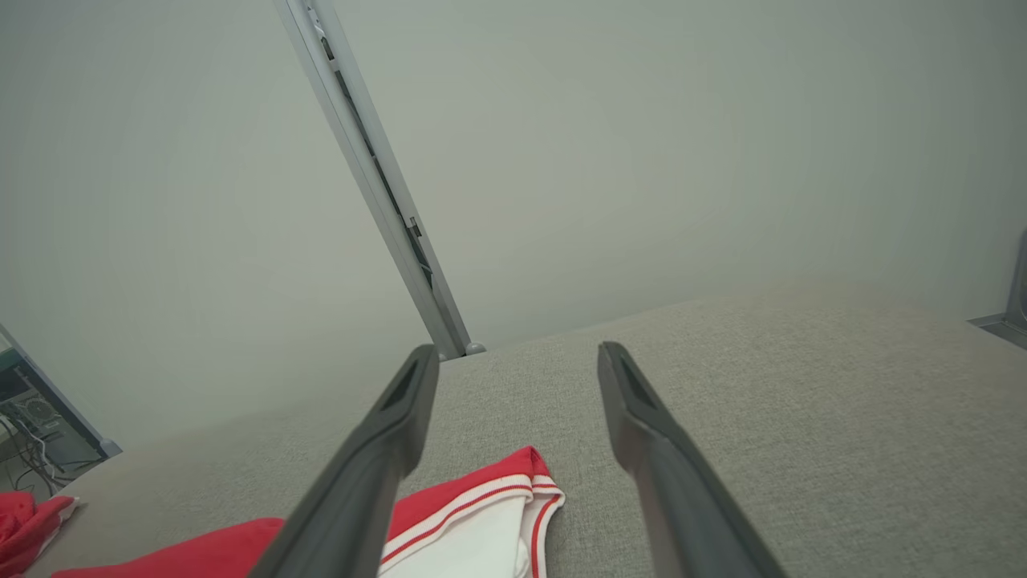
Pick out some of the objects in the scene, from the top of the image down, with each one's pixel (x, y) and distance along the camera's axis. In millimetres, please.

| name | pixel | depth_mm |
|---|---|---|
| red cloth | [409, 511] | 246 |
| red and white garment | [492, 521] | 213 |

